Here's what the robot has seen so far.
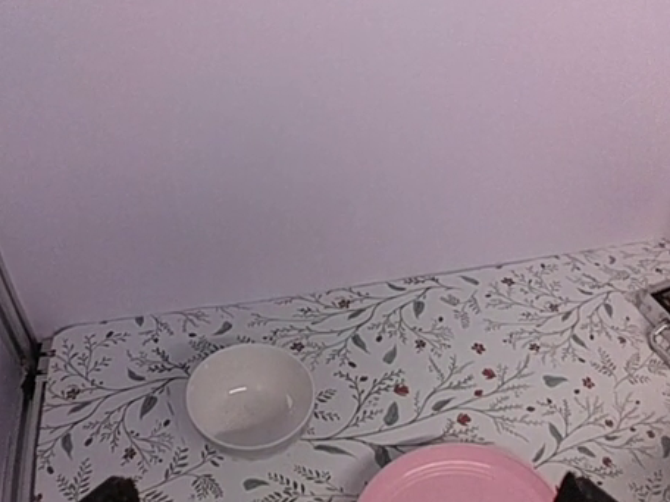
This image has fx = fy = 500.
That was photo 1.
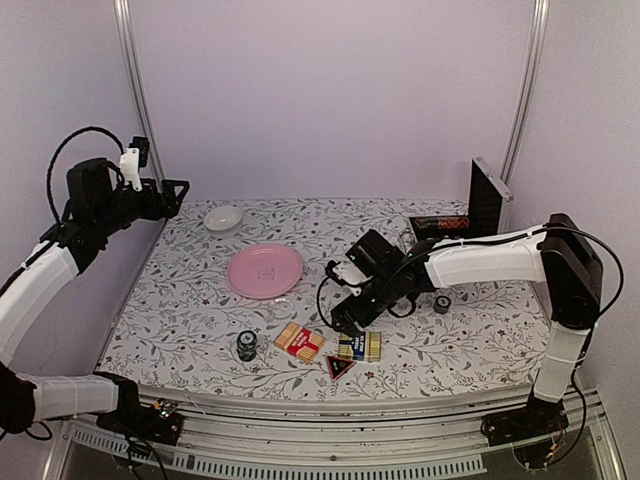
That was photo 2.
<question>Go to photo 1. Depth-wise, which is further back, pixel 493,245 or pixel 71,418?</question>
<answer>pixel 493,245</answer>
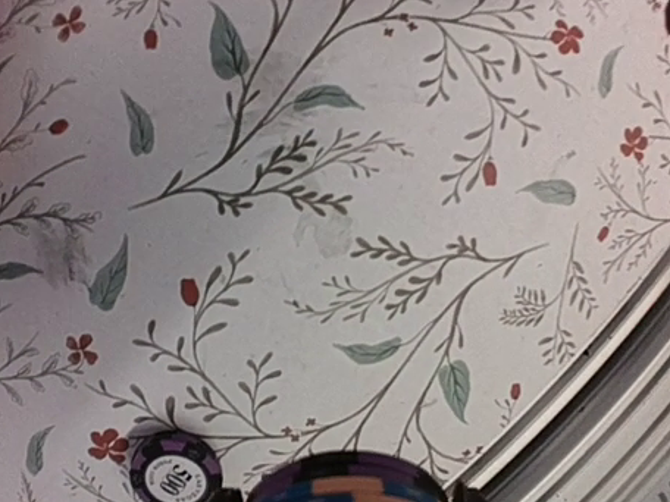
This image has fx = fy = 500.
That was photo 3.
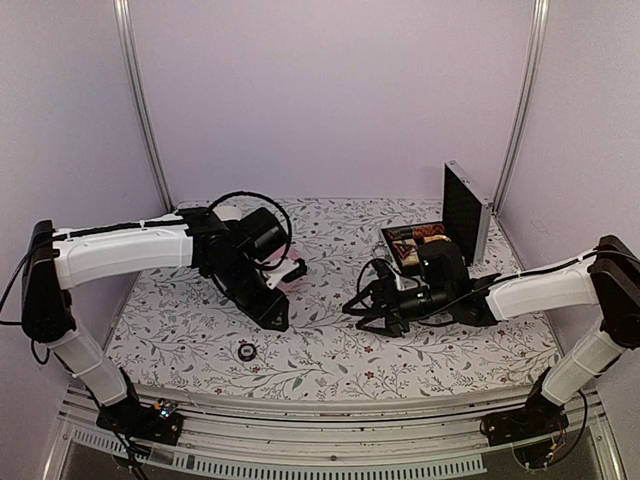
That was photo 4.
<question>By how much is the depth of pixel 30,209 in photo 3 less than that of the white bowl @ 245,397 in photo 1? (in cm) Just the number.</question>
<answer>29.1</answer>
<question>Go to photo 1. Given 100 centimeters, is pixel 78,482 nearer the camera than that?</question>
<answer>yes</answer>
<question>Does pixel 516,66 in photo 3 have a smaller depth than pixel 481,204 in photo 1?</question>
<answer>yes</answer>
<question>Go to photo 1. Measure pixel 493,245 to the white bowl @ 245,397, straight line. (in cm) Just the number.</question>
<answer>39.9</answer>
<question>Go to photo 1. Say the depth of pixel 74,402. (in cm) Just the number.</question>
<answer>46.6</answer>
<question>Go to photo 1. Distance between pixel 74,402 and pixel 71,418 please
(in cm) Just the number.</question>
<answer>1.8</answer>
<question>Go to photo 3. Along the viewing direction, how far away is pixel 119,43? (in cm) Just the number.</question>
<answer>17.1</answer>
